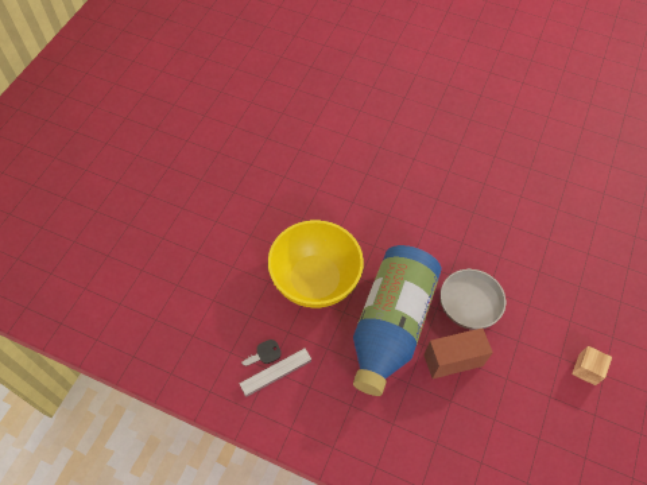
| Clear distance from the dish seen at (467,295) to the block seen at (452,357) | 0.4 inches |
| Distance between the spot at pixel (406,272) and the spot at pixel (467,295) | 3.8 inches |
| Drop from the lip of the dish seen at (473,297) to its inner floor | 0.4 inches |
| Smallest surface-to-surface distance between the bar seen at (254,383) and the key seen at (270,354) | 0.2 inches |
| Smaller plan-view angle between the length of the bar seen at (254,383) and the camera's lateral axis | 30° |
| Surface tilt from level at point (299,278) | 2° |
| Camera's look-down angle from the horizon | 60° |
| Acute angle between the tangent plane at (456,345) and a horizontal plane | 0° |
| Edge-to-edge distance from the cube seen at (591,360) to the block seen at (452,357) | 3.6 inches |
